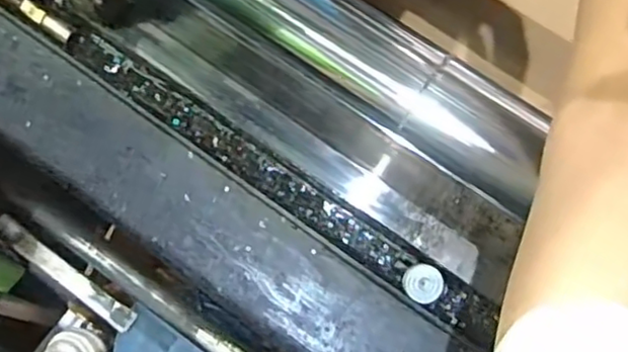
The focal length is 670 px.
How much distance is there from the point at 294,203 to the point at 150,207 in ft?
0.391

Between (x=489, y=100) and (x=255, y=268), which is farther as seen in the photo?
(x=255, y=268)

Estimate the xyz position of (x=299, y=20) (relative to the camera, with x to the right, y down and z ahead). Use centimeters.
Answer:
(-1.1, -11.9, 51.1)

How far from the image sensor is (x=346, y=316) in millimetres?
532

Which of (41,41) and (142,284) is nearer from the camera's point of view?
(142,284)

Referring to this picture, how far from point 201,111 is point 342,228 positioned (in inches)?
6.19

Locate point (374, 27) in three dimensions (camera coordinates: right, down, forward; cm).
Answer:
(4.5, -11.1, 49.9)

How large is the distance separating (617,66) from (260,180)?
32.7cm

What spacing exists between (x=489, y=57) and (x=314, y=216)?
419 millimetres

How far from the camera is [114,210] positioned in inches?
21.67

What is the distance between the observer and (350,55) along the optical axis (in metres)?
0.505

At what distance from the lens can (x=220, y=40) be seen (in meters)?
0.574

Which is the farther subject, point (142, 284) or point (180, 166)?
point (180, 166)

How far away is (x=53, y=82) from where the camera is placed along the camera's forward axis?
58.2 centimetres

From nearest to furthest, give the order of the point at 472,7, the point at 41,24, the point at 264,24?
the point at 264,24, the point at 41,24, the point at 472,7

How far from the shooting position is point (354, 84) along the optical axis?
1.672ft

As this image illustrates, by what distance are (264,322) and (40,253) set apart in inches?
6.94

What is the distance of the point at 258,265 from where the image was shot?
541 millimetres

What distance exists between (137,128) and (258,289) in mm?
173

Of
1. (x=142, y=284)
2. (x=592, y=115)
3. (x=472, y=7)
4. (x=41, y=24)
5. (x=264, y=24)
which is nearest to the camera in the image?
(x=592, y=115)

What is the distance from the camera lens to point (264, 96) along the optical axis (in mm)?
561

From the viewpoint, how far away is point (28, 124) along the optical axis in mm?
569

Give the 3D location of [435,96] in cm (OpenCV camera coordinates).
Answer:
(8.8, -5.8, 48.7)
